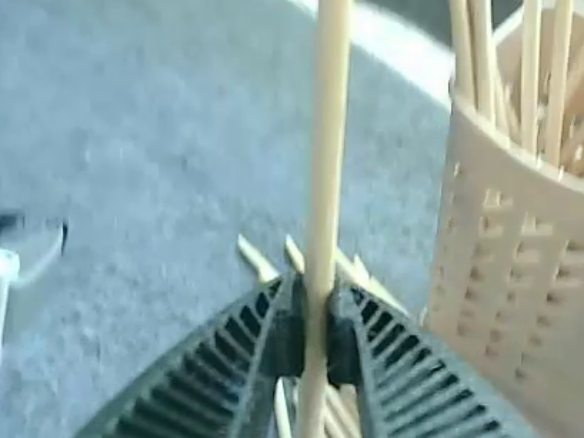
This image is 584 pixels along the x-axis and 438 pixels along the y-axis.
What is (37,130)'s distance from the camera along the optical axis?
17.40 inches

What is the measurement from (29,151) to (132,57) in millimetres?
105

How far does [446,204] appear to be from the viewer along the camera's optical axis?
24.8 cm

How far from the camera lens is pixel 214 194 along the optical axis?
399mm

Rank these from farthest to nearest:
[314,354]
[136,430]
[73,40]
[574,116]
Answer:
[73,40], [574,116], [314,354], [136,430]

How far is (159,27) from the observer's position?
0.505m

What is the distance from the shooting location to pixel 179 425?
90mm

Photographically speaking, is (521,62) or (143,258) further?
(143,258)

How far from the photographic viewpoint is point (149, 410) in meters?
0.093

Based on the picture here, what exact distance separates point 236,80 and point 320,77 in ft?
1.195

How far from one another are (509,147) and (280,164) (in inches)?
8.97

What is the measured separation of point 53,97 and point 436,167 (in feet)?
0.877

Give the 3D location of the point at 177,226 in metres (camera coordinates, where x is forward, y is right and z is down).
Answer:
(0.386, -0.066, 0.004)

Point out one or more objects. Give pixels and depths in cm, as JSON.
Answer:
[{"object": "basket", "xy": [527, 273], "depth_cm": 23.1}]

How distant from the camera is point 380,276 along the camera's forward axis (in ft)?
1.170

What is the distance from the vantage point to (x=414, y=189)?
393 mm

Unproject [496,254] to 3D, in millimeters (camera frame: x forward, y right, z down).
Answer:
(239, 77, 14)

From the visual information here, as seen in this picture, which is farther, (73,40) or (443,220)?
(73,40)
